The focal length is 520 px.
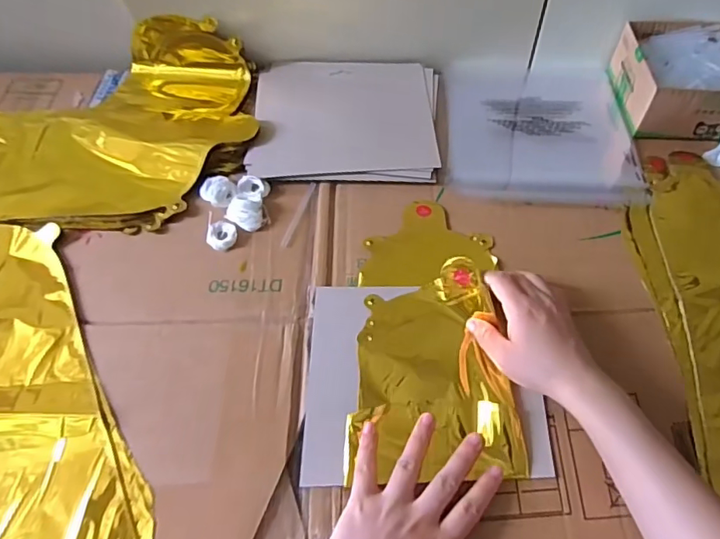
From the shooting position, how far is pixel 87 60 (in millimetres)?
1271

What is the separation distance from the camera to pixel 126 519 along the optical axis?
409 mm

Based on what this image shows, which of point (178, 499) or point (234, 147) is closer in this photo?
point (178, 499)

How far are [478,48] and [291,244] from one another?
37.4 centimetres

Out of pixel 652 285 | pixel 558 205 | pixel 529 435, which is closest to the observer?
pixel 529 435

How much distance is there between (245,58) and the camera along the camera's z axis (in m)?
0.619

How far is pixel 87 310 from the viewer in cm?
49.1

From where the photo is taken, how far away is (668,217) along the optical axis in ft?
1.638

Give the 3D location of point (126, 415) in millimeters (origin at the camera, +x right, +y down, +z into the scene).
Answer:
(-178, 112, 446)

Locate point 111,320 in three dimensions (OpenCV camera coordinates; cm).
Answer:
(-20.8, 4.2, 48.7)

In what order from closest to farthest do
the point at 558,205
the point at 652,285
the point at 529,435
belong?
the point at 529,435, the point at 652,285, the point at 558,205

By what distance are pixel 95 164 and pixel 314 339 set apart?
0.288 meters

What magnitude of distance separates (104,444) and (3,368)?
0.113 metres

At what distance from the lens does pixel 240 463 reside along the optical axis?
421 mm

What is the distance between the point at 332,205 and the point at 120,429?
261 mm

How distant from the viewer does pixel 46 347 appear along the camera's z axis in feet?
1.563

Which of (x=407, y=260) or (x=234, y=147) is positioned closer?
(x=407, y=260)

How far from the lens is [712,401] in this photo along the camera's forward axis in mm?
405

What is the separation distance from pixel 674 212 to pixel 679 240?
0.032 m

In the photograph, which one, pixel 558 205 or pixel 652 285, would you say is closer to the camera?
pixel 652 285

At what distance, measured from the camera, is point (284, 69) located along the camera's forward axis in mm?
627

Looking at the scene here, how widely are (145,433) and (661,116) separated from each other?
0.583 meters

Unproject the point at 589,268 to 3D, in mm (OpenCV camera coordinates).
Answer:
(223, -1, 480)
